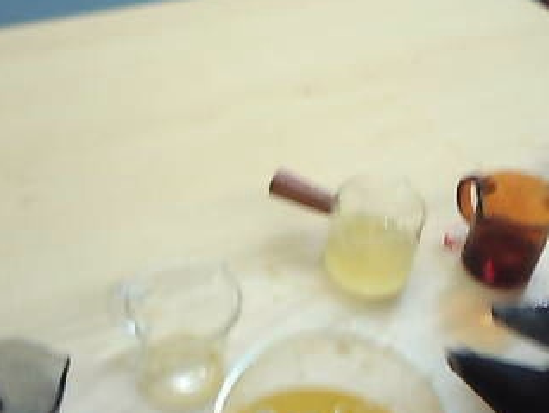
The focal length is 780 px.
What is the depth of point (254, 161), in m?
0.608
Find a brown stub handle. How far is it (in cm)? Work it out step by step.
Pixel: (287, 185)
Edge pixels: (273, 179), (334, 204)
Size in the image = √((334 - 273)² + (204 - 179)²) = 66 px
Real size ≈ 4.4 cm
Distance = focal length · real size / size in the image = 780 · 4.4 / 66 = 52.0 cm
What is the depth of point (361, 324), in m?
0.494
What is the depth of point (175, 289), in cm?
49.7
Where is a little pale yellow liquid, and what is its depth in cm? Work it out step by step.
Pixel: (366, 256)
Edge pixels: (327, 246), (409, 267)
Size in the image = √((409 - 327)² + (267 - 246)²) = 85 px
Real size ≈ 5.5 cm
Distance = focal length · real size / size in the image = 780 · 5.5 / 85 = 50.5 cm
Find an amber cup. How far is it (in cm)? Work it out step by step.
Pixel: (510, 208)
Edge pixels: (508, 171), (516, 285)
Size in the image = √((516 - 508)² + (285 - 171)²) = 114 px
Real size ≈ 7.7 cm
Distance = focal length · real size / size in the image = 780 · 7.7 / 114 = 52.7 cm
